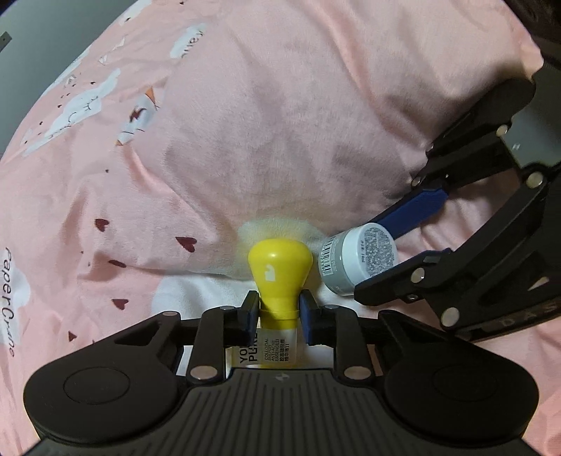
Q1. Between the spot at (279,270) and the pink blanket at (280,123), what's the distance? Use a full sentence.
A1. Going straight from the spot at (279,270) to the pink blanket at (280,123) covers 78 mm.

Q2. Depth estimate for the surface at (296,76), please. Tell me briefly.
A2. The surface at (296,76) is at a depth of 125 mm.

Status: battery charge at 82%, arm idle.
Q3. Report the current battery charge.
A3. The battery charge is at 82%.

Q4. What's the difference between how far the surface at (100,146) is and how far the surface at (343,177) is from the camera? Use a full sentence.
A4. The distance from the camera to the surface at (100,146) exceeds that to the surface at (343,177) by 109 mm.

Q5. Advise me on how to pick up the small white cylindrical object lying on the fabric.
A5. Grip it gently around its curved side, taking care not to snag the loose cloth underneath.

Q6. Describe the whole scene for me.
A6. Rumpled pink fabric with a printed pattern covers most of the view. A yellow-topped object sits between black gripper fingers at the bottom, with a small white cylindrical object close by. Another black jointed mechanism with a blue part reaches in from the right.

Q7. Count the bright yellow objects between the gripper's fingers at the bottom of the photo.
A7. Just one.

